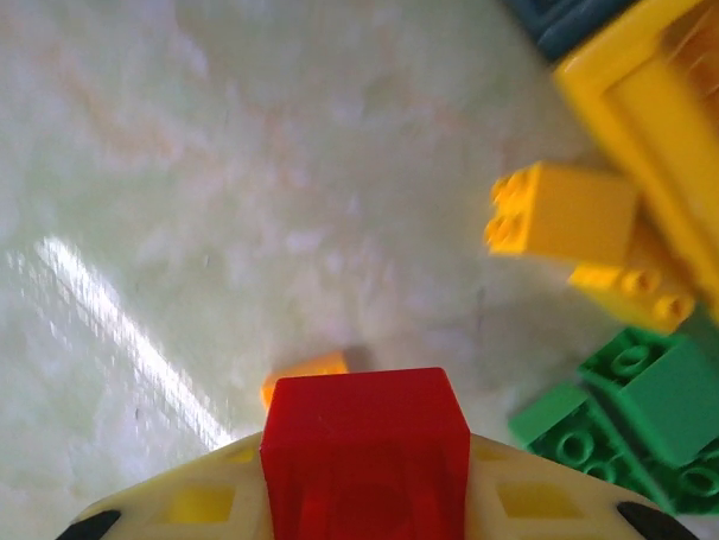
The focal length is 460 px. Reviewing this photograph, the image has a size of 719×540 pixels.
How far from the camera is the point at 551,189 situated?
15.9 centimetres

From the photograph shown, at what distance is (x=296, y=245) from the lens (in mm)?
184

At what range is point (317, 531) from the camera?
0.069 metres

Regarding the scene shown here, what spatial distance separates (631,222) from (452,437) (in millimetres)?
131

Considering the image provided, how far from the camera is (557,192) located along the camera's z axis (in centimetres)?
15.9

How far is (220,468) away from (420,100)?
155 millimetres

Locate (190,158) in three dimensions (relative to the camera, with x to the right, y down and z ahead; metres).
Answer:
(-0.066, -0.043, 0.179)

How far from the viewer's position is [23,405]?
180mm

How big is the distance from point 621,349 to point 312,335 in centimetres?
13.0

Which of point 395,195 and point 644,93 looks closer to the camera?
point 644,93

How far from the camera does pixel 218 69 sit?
17.8cm

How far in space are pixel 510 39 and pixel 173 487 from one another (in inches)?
7.60

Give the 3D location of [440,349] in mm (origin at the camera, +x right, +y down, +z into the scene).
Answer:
(34, 33, 191)

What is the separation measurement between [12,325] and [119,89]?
10.0cm

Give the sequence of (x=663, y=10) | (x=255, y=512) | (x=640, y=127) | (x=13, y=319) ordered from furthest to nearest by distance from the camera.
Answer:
(x=13, y=319)
(x=640, y=127)
(x=663, y=10)
(x=255, y=512)

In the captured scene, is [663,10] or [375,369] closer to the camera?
[663,10]

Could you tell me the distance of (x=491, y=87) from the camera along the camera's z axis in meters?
0.186

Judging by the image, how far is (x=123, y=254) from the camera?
0.179m

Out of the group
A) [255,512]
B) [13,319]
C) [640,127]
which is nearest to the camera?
[255,512]

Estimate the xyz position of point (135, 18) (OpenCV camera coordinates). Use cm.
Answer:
(-8.5, -9.5, 17.4)

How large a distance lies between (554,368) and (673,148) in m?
0.095

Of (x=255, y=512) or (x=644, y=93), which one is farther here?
(x=644, y=93)

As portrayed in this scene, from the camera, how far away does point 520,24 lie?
0.158m
